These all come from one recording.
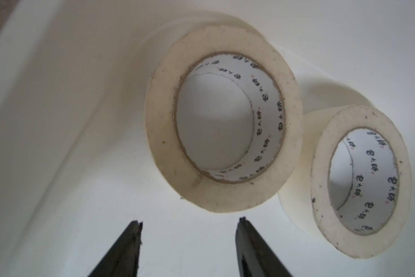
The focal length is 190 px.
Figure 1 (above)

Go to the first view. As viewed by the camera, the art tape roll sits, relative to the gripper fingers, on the right.
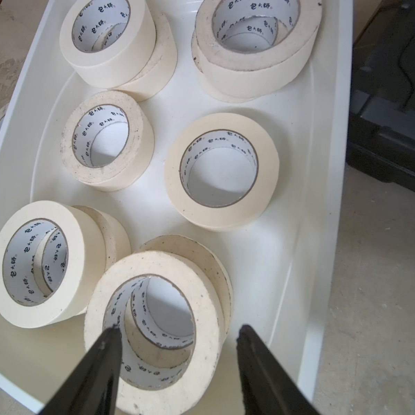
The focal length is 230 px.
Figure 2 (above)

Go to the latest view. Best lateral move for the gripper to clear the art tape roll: right.
